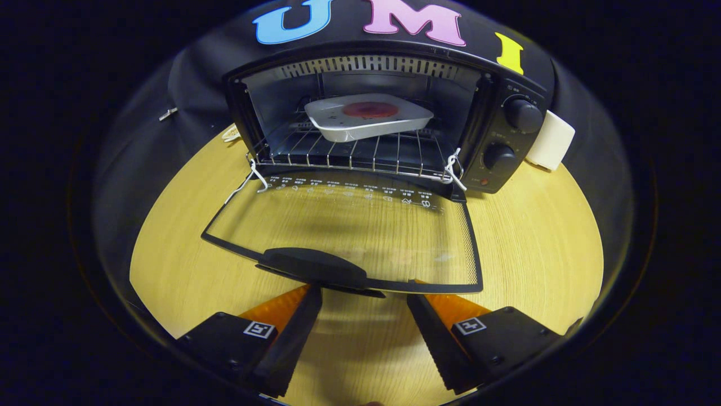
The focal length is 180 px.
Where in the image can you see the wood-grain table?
[534,254]

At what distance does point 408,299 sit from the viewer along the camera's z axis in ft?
0.45

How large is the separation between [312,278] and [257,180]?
19.6cm

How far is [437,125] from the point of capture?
22.7 centimetres

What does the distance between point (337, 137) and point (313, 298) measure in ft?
0.58

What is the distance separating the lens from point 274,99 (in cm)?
18.3

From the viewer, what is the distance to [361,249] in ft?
0.58

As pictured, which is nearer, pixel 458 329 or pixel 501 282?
pixel 458 329

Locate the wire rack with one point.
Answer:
(350, 153)

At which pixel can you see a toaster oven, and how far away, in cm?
(502, 141), 12.9 cm

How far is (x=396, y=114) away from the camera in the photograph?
0.20 metres

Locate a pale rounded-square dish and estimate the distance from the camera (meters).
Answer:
(369, 117), 0.194 meters

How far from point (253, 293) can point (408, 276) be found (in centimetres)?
15.8

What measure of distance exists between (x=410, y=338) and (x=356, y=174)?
0.736 ft

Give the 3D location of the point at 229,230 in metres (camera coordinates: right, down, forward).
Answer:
(-0.174, 0.030, 0.189)

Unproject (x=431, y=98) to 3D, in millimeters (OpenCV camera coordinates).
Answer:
(113, -217, 244)

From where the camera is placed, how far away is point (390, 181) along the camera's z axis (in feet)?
0.76

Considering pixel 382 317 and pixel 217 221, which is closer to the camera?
pixel 382 317

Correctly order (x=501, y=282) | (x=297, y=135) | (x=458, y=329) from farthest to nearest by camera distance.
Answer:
1. (x=297, y=135)
2. (x=501, y=282)
3. (x=458, y=329)

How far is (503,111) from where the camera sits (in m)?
0.10

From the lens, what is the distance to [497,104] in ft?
0.33
